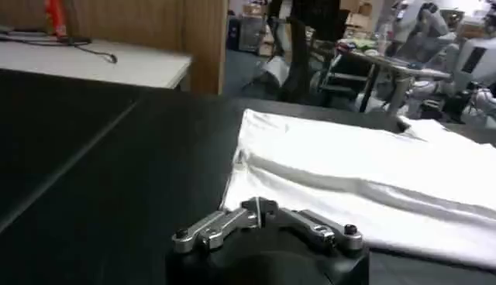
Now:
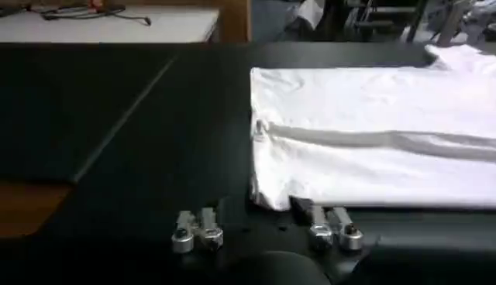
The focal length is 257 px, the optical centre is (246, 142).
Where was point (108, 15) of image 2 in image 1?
[70, 46]
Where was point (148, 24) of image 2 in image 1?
[113, 61]
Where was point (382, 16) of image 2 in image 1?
[340, 81]
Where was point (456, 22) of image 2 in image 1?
[402, 96]
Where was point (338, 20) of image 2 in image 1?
[303, 80]
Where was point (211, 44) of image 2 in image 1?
[180, 91]
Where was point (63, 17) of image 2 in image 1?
[14, 40]
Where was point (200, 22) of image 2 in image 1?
[171, 67]
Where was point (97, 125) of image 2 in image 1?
[15, 181]
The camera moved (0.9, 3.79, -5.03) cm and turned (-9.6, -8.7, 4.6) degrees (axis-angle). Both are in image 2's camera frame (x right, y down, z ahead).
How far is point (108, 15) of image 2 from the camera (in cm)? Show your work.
In image 1: (70, 46)
Lens distortion: small
Corrected for the turn = (70, 46) rotated by (9.6, 8.7, -4.6) degrees = (104, 18)
Shift in x = 104 - 108 = -4 px, too small to triangulate
Depth ≈ 105.0 cm
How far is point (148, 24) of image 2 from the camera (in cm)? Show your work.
In image 1: (113, 61)
Lens distortion: small
Corrected for the turn = (113, 61) rotated by (9.6, 8.7, -4.6) degrees = (145, 28)
Shift in y = 28 - 24 = 4 px, too small to triangulate
Depth ≈ 88.3 cm
